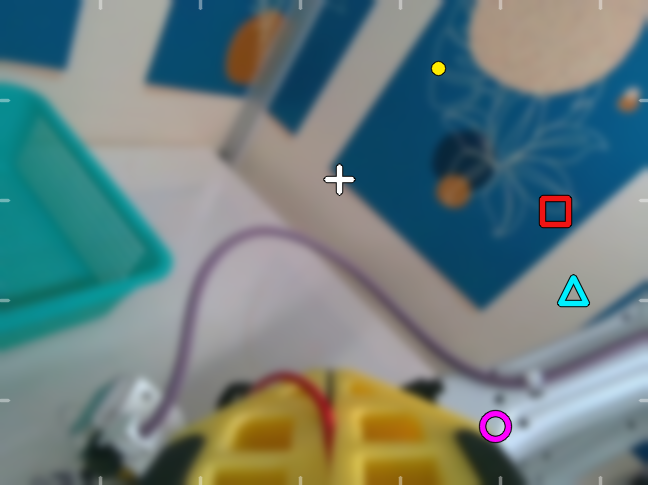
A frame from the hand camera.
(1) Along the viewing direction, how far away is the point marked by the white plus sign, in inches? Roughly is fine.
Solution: 33 inches
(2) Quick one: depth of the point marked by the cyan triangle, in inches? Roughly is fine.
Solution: 26 inches
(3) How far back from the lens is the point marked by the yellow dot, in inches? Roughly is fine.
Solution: 27 inches
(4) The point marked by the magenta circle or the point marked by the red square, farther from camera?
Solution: the point marked by the red square
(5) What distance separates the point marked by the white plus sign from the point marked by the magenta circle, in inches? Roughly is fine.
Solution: 26 inches
